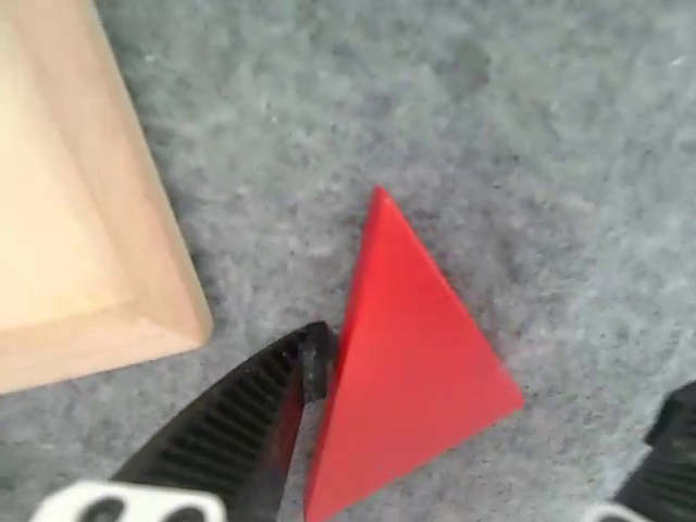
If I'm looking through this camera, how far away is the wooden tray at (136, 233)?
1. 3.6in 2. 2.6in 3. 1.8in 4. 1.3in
1
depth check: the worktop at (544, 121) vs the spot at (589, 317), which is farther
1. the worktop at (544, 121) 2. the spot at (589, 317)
2
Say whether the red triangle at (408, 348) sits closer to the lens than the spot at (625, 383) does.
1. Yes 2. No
1
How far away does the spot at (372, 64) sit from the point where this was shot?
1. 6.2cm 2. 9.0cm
2
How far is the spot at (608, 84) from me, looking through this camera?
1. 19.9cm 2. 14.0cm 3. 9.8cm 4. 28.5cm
3
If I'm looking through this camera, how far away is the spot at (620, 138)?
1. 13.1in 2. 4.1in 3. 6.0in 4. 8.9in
2
